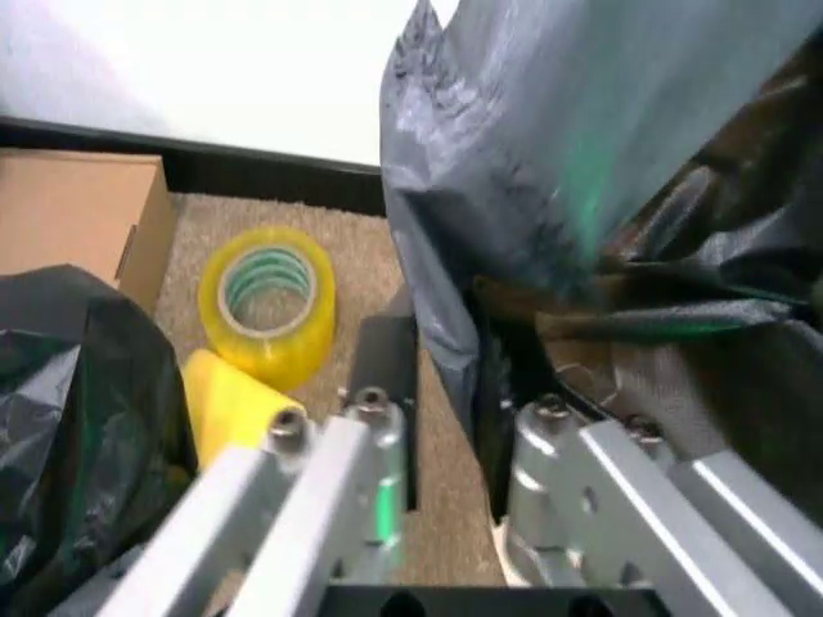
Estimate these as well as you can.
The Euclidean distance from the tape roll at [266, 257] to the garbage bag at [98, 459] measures 0.204m.
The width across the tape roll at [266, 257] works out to 0.129m.
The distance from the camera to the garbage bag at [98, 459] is 0.243m.
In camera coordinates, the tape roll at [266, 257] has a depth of 0.412m.
